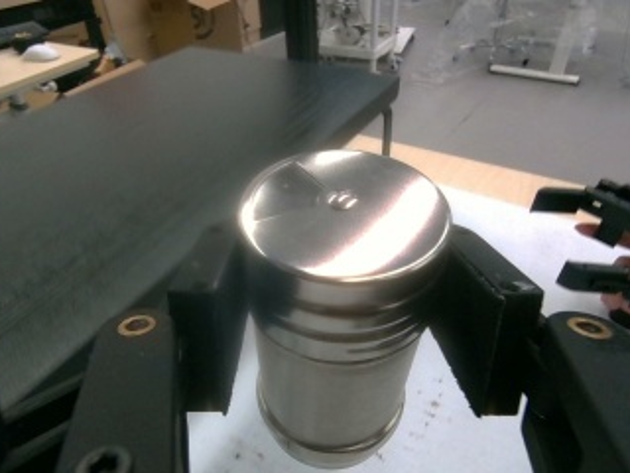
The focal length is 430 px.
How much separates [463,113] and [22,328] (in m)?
2.429

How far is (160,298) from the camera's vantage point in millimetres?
154

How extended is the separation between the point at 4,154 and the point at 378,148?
0.548m

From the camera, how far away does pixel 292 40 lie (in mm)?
1341

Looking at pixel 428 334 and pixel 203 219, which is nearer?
pixel 203 219

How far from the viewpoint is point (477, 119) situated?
2.237 meters

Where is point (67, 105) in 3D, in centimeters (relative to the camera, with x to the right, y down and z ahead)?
(-16.7, -8.8, 27.9)

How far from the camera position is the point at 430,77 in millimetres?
2657

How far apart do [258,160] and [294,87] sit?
97 mm

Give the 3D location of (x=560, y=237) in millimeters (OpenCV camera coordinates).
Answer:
(276, 1, 495)

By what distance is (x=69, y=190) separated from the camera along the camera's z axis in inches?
7.86

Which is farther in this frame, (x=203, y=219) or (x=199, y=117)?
(x=199, y=117)

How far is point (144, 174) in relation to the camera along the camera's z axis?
0.209 m

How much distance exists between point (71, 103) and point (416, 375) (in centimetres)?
33.4

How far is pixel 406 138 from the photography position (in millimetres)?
2092

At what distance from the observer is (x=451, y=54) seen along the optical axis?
8.887 feet
